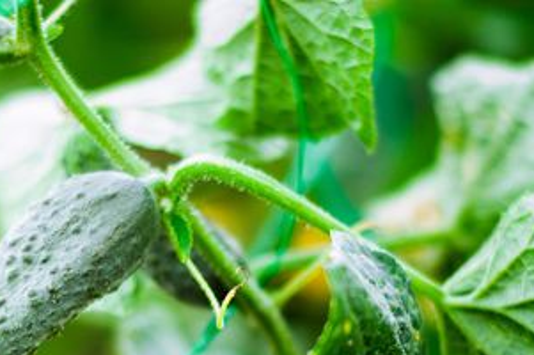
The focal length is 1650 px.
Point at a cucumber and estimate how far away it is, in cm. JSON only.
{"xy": [25, 297], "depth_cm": 43.6}
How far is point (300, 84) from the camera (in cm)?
52.2
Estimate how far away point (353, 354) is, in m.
0.408
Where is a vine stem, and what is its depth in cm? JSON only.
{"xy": [279, 199], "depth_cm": 45.3}
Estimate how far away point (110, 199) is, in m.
0.448
